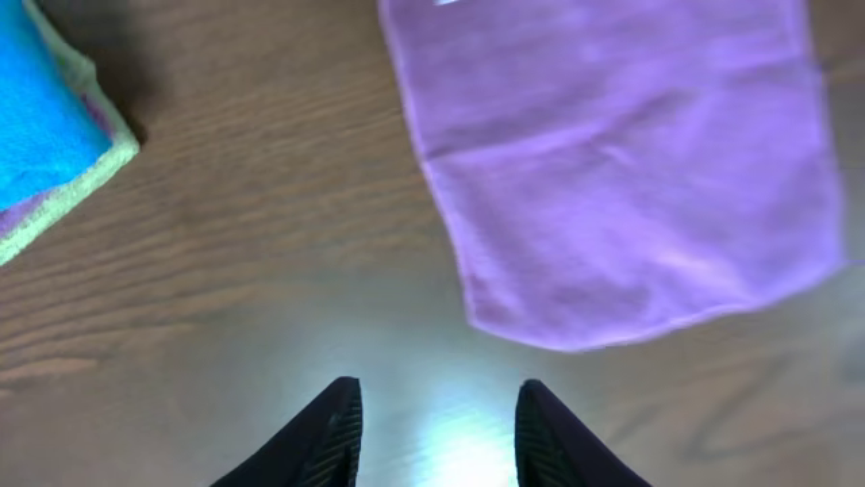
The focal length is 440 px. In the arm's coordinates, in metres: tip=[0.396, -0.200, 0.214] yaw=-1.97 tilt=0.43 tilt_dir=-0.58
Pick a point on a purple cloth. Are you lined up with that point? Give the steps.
Purple cloth: pixel (616, 122)
Going straight down, the gripper lands at: (409, 280)
Error right in the image ≈ 0.148 m
Error up in the image ≈ 0.113 m
Image right, in the arm's axes = (cos(yaw), sin(yaw)) = (cos(-1.97), sin(-1.97)) = (-0.389, -0.921)
Image up, in the arm's axes = (-sin(yaw), cos(yaw)) = (0.921, -0.389)
Move = error right × image right + error up × image up = 0.148 × (-0.389, -0.921) + 0.113 × (0.921, -0.389) = (0.047, -0.180) m
Goal = tip + move = (0.396, -0.200) + (0.047, -0.180) = (0.443, -0.380) m
Distance to move = √(0.047² + (-0.180)²) = 0.186 m
Lined up (within 0.02 m)? 0.186 ≥ 0.02, so no
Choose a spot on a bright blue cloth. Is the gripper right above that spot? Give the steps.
Bright blue cloth: pixel (56, 141)
Going straight down, the gripper lands at: (409, 280)
Error right in the image ≈ -0.176 m
Error up in the image ≈ 0.078 m
Image right, in the arm's axes = (cos(yaw), sin(yaw)) = (cos(-1.97), sin(-1.97)) = (-0.389, -0.921)
Image up, in the arm's axes = (-sin(yaw), cos(yaw)) = (0.921, -0.389)
Move = error right × image right + error up × image up = -0.176 × (-0.389, -0.921) + 0.078 × (0.921, -0.389) = (0.140, 0.132) m
Goal = tip + move = (0.396, -0.200) + (0.140, 0.132) = (0.536, -0.068) m
Distance to move = √(0.140² + 0.132²) = 0.192 m
Lined up (within 0.02 m)? 0.192 ≥ 0.02, so no
